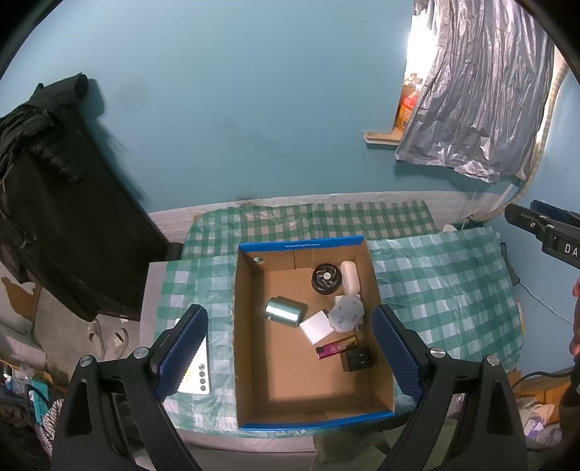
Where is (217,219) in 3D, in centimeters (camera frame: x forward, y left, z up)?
(97.1, 32.3, 11.0)

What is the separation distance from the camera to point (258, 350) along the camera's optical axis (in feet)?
1.273

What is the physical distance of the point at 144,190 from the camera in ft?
2.762

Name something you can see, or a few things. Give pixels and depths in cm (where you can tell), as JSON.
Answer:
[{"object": "black round disc", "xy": [326, 278], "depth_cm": 43.1}, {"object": "silver metal cylinder", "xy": [285, 312], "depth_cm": 38.7}, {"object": "black cube", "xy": [356, 359], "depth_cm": 31.3}, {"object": "white square block", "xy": [317, 327], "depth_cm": 38.4}, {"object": "white oval bar", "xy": [351, 277], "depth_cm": 42.2}, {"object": "black jacket", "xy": [54, 203]}]

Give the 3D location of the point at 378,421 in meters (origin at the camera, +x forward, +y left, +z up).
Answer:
(0.294, -0.171, -0.337)

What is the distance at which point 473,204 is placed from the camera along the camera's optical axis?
40.09 inches

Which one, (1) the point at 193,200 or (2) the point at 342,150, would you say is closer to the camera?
(2) the point at 342,150

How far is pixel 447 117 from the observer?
55.0 centimetres

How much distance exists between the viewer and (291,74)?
50.4cm

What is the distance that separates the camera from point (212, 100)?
21.77 inches

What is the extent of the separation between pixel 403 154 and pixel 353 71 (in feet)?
1.122

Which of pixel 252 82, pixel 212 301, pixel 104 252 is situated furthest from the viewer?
pixel 104 252

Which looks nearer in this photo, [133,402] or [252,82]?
[133,402]

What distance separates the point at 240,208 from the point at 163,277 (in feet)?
1.887

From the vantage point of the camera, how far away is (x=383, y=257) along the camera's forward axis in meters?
0.479

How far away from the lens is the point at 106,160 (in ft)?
2.143

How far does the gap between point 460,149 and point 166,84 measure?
1.088 metres

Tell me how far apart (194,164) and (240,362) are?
730mm
